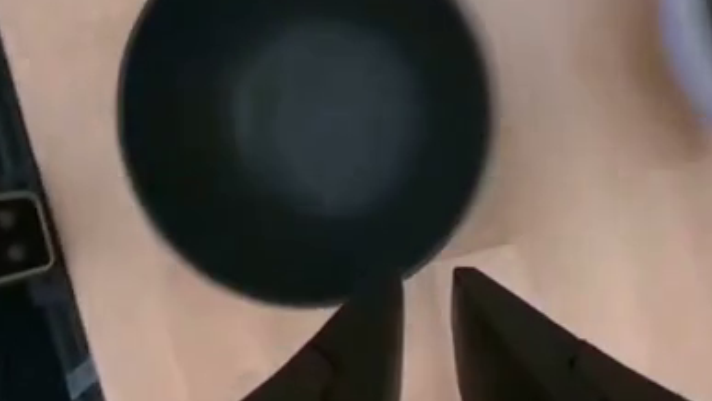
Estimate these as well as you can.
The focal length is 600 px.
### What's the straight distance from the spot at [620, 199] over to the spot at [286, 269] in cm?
15.5

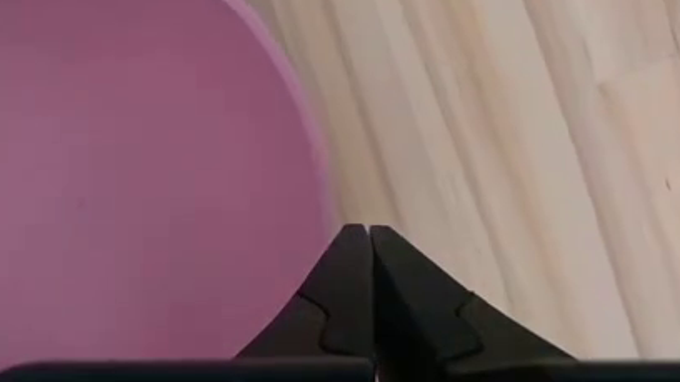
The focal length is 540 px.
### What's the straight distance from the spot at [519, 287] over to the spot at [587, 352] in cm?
5.0

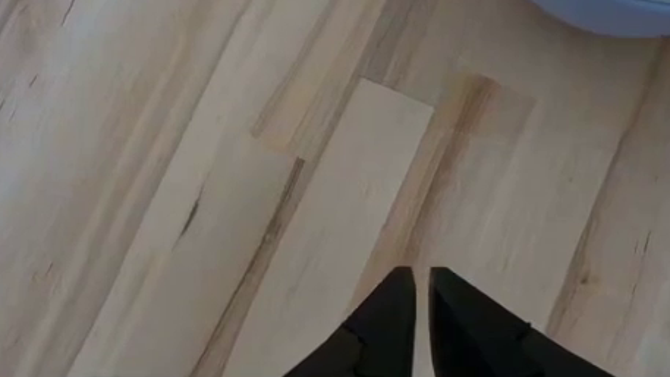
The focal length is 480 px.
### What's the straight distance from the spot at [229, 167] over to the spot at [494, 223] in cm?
13.7

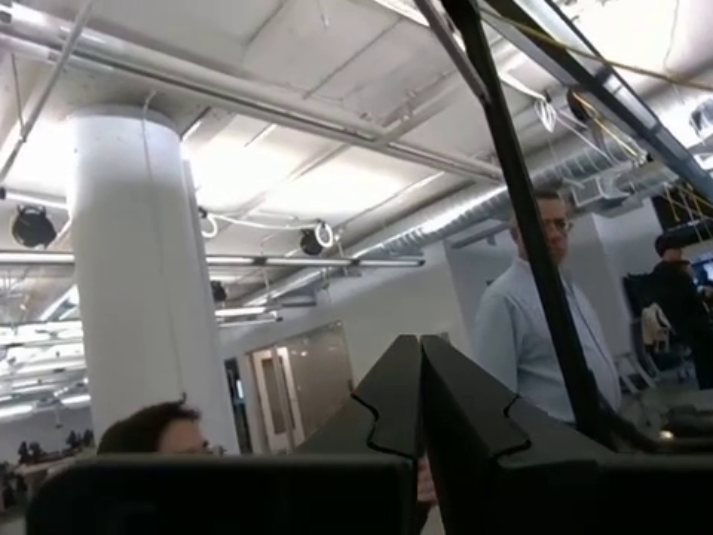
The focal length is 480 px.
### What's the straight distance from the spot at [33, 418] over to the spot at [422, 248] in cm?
444.7

